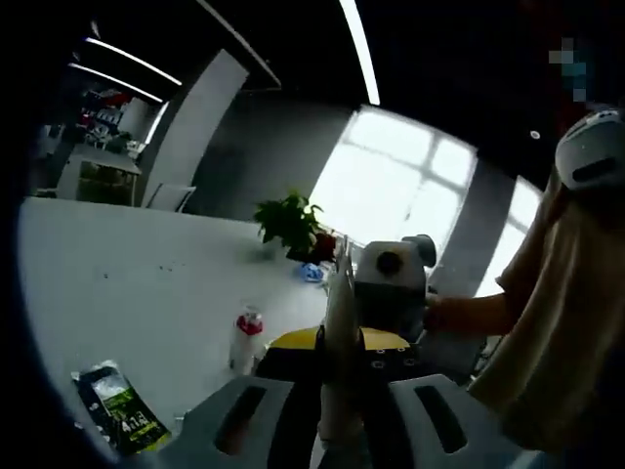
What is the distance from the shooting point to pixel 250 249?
1018 mm

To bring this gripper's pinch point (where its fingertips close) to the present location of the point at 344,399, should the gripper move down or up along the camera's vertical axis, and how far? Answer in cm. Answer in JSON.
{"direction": "down", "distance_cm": 3.0}

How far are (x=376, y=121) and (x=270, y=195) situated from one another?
1738 mm

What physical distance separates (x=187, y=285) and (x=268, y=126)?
9.683 feet

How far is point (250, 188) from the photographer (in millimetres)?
2720

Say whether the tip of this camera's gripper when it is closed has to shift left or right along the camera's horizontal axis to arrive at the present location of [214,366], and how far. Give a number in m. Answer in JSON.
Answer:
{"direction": "left", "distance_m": 0.219}

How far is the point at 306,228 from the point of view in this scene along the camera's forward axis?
3.438ft

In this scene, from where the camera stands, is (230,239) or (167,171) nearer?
(230,239)

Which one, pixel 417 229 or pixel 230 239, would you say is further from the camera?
pixel 417 229

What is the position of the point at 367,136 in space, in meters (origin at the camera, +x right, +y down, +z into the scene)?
(0.445, -1.324, 2.385)

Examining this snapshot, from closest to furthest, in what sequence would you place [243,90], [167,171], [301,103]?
[167,171] < [301,103] < [243,90]

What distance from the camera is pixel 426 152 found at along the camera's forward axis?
2199 millimetres

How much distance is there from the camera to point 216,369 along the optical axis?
280mm

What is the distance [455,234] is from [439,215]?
0.298 m

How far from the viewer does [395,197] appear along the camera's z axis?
231.5 centimetres

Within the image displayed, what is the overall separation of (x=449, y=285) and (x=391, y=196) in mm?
1237

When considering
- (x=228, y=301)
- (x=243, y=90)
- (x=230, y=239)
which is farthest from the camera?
(x=243, y=90)

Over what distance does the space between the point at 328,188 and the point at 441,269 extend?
1654 mm

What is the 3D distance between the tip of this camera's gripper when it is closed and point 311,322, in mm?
546

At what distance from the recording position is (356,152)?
2.420m

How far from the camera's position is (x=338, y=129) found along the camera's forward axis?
2453mm

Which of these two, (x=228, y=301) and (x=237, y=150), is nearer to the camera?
(x=228, y=301)

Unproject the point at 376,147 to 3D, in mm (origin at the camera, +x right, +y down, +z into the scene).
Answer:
(545, -1157, 2359)

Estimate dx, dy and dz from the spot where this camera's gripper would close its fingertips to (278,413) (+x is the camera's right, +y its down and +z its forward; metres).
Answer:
(-0.014, 0.002, -0.080)

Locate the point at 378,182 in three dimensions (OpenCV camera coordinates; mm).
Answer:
(544, -687, 2361)

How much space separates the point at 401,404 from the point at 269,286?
0.741 m

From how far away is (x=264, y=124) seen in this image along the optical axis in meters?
2.706
